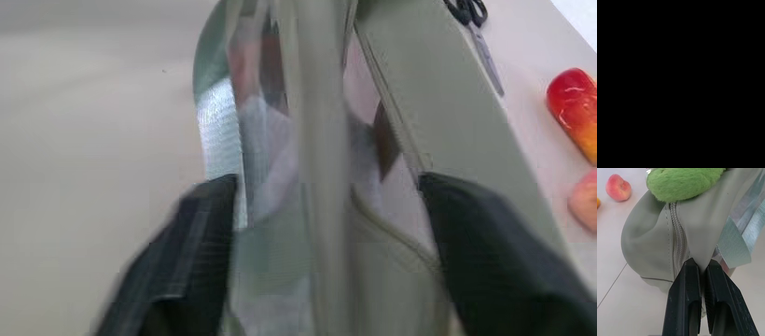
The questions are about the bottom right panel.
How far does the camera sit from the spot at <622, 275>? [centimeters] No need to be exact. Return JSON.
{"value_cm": 26}
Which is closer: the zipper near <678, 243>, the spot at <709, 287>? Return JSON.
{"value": "spot at <709, 287>"}
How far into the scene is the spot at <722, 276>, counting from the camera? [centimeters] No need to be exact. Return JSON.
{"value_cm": 7}
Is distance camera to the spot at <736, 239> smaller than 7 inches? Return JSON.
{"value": true}
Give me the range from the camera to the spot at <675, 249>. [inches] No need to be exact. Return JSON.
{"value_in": 4}
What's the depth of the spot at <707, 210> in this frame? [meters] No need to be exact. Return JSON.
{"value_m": 0.08}
